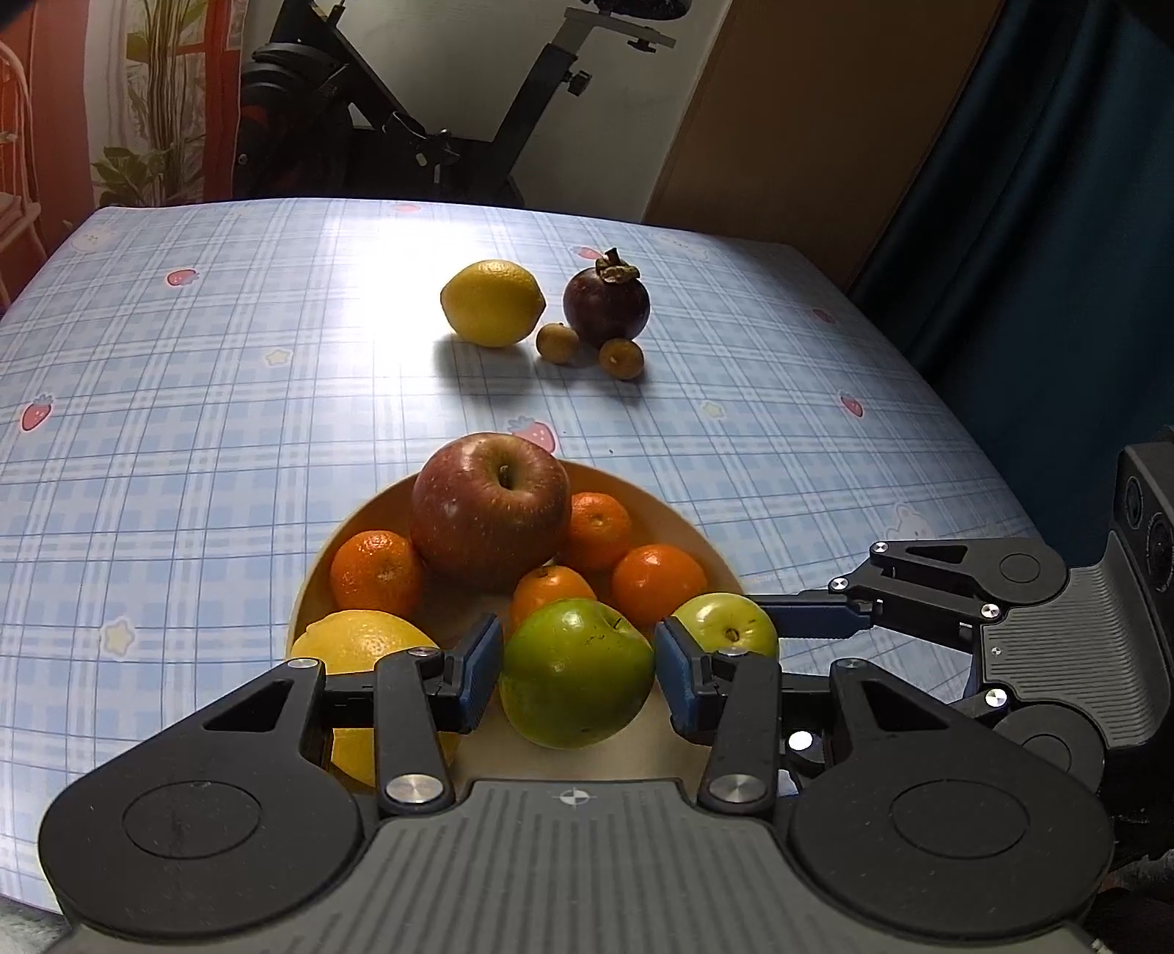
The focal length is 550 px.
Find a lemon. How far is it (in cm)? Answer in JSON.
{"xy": [360, 646], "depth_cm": 15.3}
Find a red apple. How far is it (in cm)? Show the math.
Position in the image: (490, 511)
Opposite edges: (410, 504), (570, 520)
Apparent size = √((570 - 410)² + (520 - 504)²) = 161 px
Physical size ≈ 6.1 cm
Distance from the camera = focal length · physical size / apparent size = 550 · 6.1 / 161 = 20.8 cm
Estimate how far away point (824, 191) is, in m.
0.59
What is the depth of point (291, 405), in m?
0.27
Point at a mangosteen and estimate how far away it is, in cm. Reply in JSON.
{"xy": [606, 301], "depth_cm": 33.6}
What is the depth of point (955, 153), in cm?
47.7
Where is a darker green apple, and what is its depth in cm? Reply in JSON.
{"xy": [577, 672], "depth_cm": 13.4}
